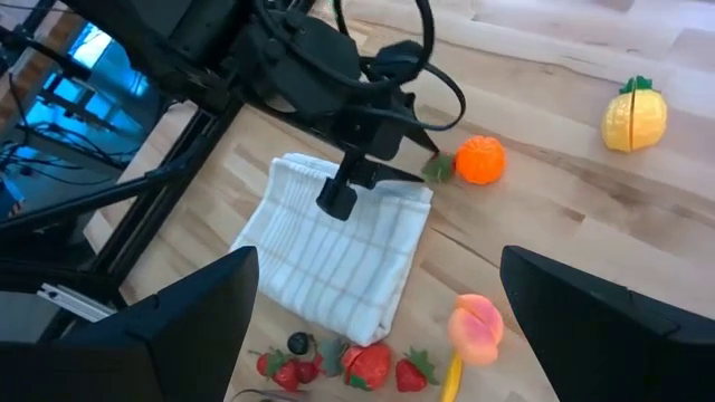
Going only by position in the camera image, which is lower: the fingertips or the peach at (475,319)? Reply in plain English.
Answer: In the camera image, the peach at (475,319) appears lower than the fingertips.
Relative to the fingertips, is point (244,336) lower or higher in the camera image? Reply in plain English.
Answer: Point (244,336) is lower in the camera image.
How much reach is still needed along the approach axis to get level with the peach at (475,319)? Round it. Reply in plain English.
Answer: It's 17 cm.
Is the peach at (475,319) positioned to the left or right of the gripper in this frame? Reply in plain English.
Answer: Right.
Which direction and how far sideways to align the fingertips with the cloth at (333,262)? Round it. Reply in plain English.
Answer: Should be 4 cm to the left.
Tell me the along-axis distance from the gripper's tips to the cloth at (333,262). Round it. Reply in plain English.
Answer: About 27 cm along the axis.
